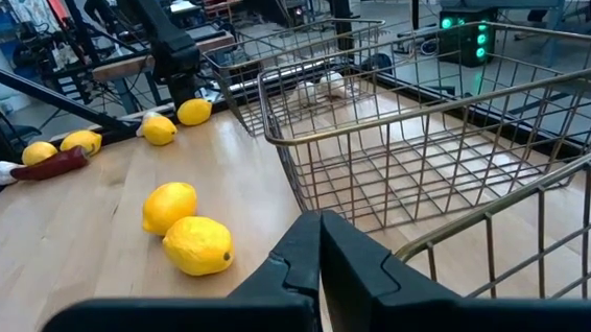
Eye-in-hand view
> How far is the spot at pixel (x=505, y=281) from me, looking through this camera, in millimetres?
Roughly 233 millimetres.
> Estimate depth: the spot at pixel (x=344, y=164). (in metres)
Estimated at 0.415 metres.
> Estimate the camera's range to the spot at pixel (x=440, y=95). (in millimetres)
Approximately 515 millimetres.
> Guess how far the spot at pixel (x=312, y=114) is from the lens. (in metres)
It's 0.586 metres away.
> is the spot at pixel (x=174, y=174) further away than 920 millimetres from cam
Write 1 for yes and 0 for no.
0
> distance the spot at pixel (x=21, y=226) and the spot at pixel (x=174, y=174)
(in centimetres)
Estimated: 21.6 centimetres.
